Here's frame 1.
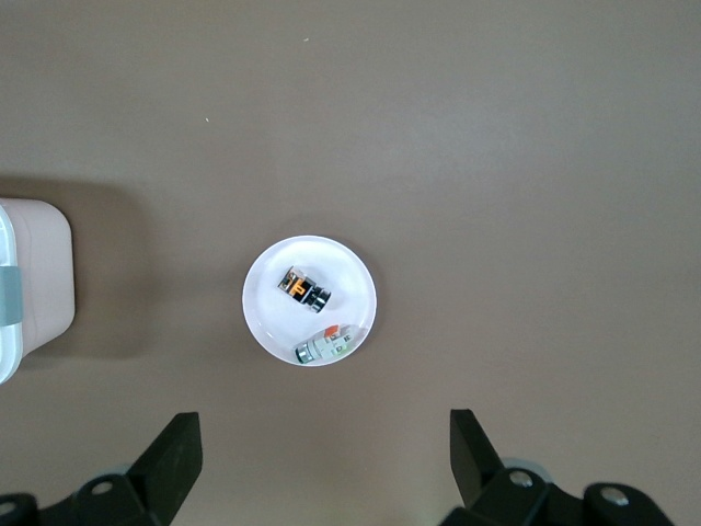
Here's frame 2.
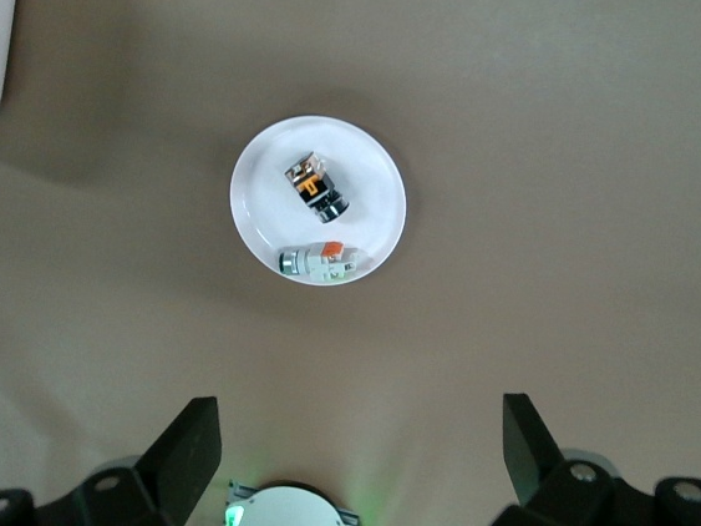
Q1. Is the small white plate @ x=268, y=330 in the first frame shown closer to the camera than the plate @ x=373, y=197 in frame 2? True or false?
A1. false

